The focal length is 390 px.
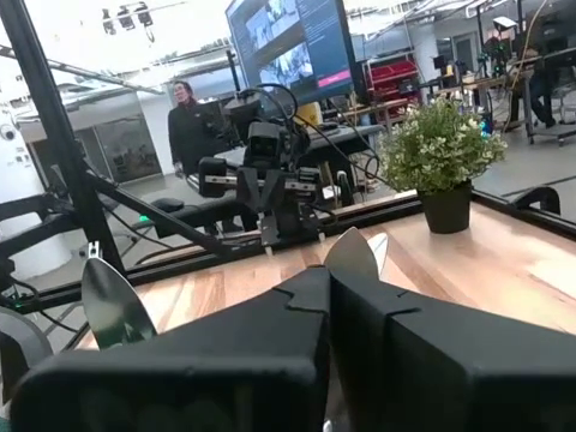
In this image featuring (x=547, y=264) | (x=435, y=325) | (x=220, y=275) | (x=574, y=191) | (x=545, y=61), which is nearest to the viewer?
(x=435, y=325)

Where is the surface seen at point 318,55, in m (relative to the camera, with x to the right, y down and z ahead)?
(0.084, -0.437, 1.064)

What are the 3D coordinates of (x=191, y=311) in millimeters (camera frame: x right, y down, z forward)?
(-148, 147, 599)

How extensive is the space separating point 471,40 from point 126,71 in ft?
13.06

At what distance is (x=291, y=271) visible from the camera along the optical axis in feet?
2.17

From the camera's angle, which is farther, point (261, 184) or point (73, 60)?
point (73, 60)

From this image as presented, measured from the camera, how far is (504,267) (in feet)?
1.68

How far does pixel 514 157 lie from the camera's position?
4.15 m

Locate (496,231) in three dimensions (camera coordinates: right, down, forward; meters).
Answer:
(0.339, 0.024, 0.629)

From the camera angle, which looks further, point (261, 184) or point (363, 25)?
point (363, 25)

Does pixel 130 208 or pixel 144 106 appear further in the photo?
pixel 144 106

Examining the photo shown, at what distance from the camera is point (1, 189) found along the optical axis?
356.0cm

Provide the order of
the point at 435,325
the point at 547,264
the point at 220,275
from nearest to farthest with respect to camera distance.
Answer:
the point at 435,325 < the point at 547,264 < the point at 220,275

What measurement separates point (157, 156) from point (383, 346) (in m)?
5.00

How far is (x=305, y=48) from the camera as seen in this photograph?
3.627 feet

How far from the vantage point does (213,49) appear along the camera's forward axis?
15.240 ft

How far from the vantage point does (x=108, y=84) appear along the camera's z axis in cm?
452.5

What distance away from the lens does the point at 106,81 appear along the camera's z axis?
4.52 metres

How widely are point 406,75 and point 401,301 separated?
465.6 cm

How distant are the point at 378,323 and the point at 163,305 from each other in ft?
2.08

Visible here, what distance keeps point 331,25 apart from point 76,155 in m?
0.67

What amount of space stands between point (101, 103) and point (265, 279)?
4652mm

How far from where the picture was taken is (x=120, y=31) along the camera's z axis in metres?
4.46
